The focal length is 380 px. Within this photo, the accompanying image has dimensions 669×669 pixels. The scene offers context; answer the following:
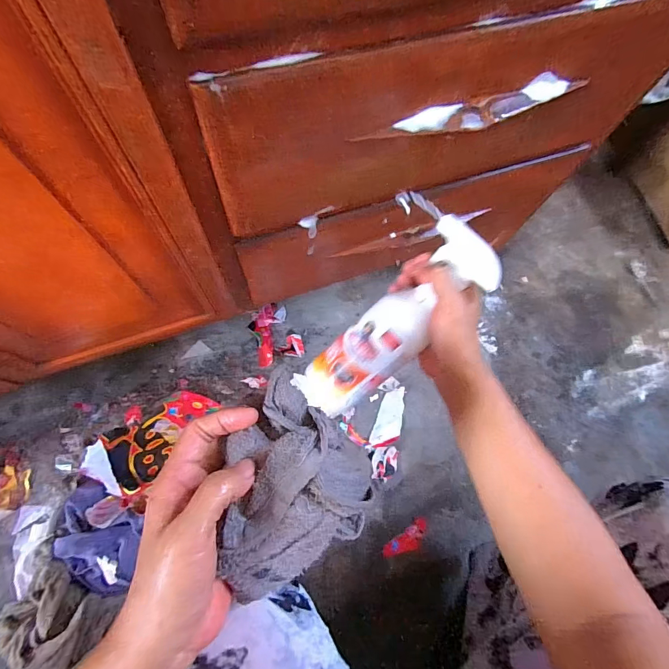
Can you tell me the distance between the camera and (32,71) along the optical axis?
0.195 m

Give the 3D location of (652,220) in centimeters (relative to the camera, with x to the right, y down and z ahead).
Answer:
(70.2, -25.1, 84.9)

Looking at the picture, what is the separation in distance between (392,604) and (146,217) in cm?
65.5

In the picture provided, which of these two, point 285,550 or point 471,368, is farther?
point 471,368

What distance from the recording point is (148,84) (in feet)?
0.753

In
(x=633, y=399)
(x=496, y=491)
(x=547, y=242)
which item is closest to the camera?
(x=496, y=491)

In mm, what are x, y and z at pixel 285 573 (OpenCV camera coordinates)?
(-32, 158, 255)

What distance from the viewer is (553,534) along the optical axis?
31.4 cm

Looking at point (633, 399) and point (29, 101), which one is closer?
point (29, 101)

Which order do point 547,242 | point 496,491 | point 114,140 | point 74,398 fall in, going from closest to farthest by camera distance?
point 114,140
point 496,491
point 74,398
point 547,242

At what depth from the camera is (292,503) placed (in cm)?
24.8

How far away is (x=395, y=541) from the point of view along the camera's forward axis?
65.1 cm

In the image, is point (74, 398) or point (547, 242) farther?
point (547, 242)

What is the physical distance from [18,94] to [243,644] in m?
0.360

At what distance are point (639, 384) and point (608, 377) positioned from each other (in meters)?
0.060

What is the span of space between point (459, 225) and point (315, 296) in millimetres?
429

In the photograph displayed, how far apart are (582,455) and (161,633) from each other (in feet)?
2.451

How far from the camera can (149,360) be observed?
703 mm

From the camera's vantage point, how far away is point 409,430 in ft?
2.296

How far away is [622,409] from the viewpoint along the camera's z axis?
737mm

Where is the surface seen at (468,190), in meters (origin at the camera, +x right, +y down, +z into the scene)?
(0.212, -0.228, 0.607)

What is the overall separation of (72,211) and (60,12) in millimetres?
139

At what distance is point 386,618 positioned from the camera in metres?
0.605
